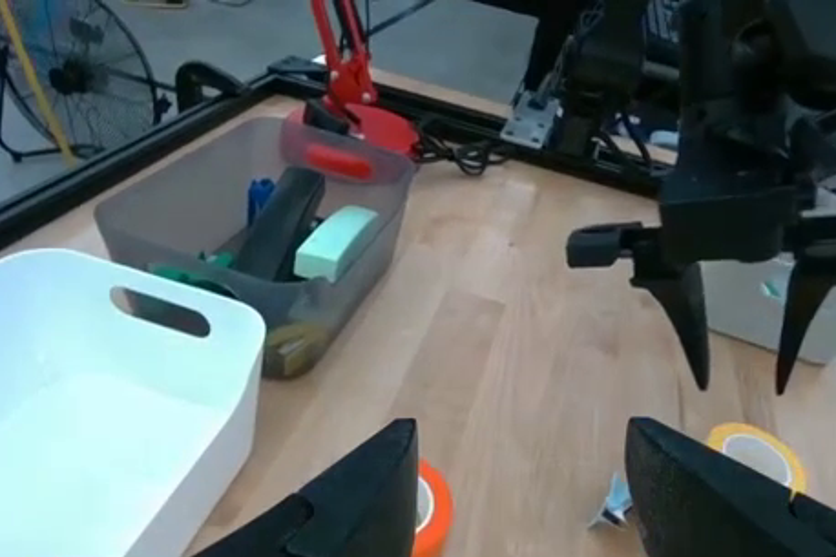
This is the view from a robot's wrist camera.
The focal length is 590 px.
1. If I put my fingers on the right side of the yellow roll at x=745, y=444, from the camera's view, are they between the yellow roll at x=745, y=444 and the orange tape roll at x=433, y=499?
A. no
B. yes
A. no
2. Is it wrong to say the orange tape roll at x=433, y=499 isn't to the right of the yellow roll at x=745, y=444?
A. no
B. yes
A. no
